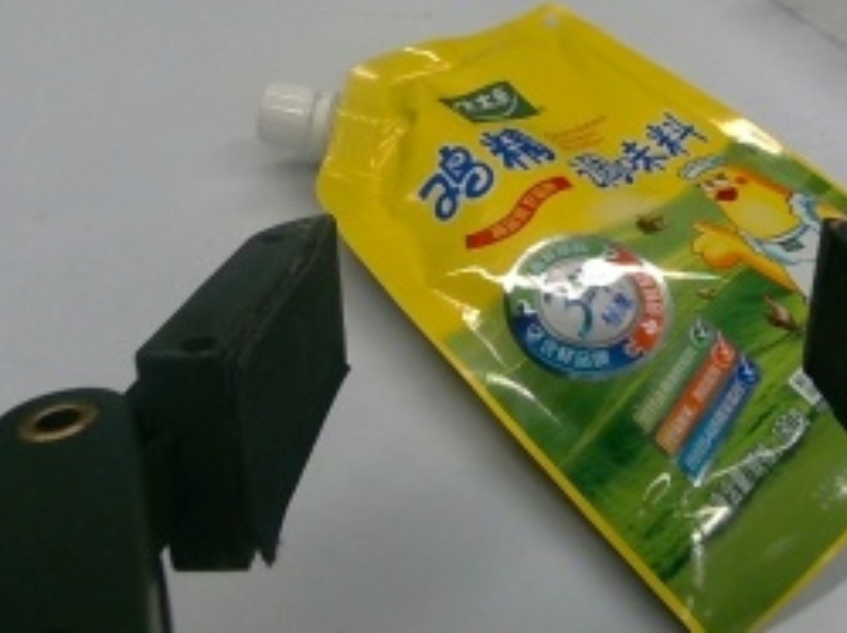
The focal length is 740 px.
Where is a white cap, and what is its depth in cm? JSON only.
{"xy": [294, 114], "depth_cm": 22.3}
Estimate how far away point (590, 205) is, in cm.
21.2
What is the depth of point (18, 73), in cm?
26.2
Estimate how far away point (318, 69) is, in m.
0.281
